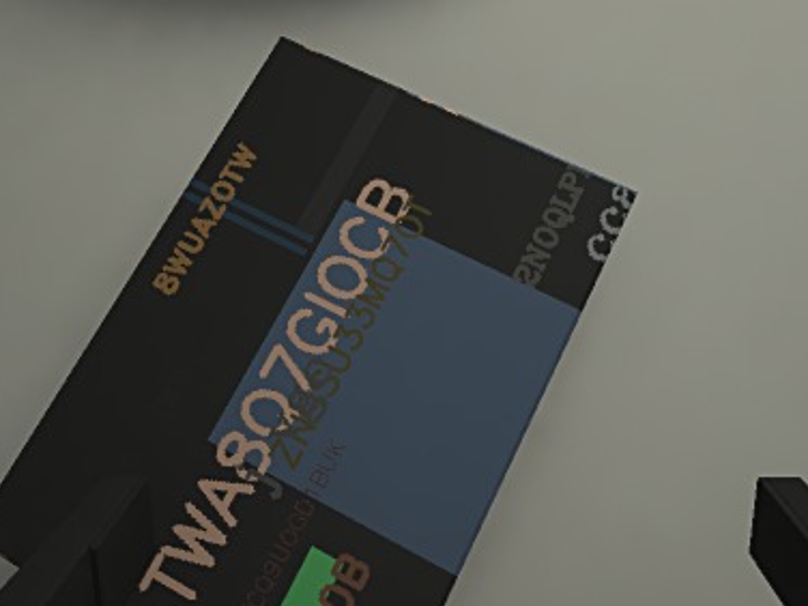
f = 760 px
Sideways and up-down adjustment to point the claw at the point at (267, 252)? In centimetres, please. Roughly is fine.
Left by 4 cm / up by 4 cm.
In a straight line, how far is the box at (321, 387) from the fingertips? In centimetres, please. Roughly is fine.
3 cm.
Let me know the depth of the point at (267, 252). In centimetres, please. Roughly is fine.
15 cm.
